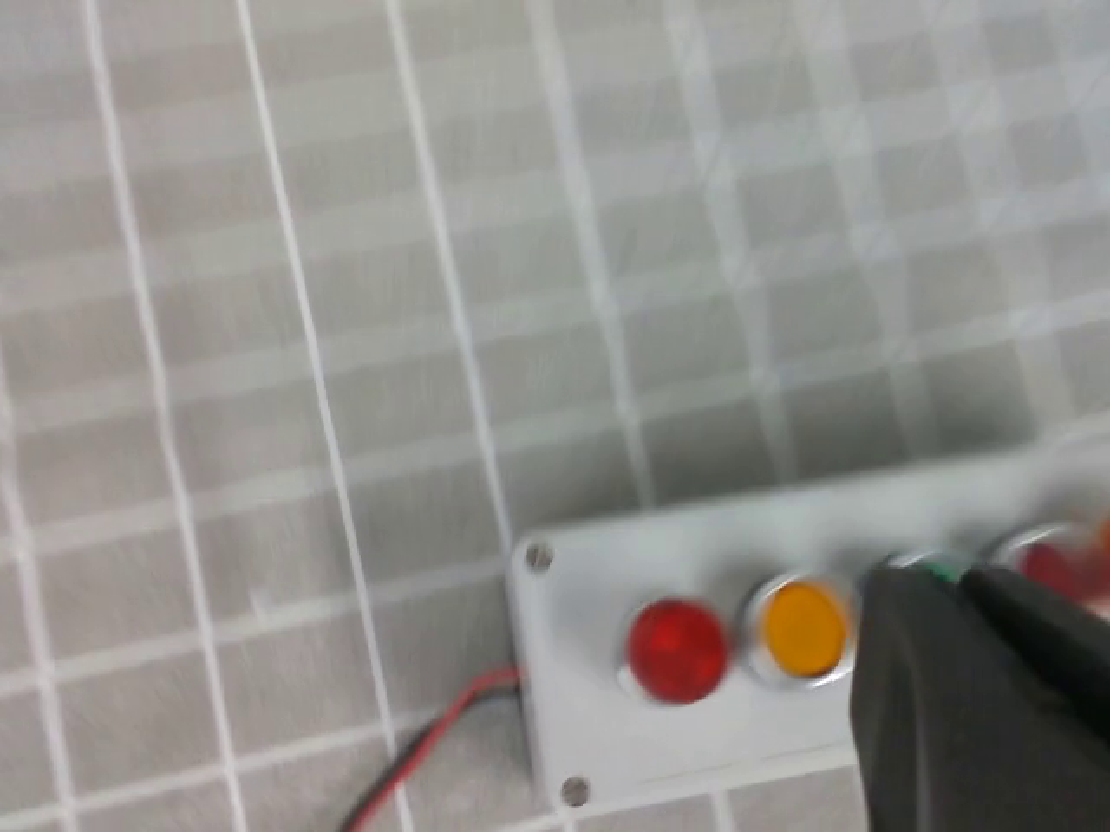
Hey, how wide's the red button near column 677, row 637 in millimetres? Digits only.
26

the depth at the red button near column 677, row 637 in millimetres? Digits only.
276

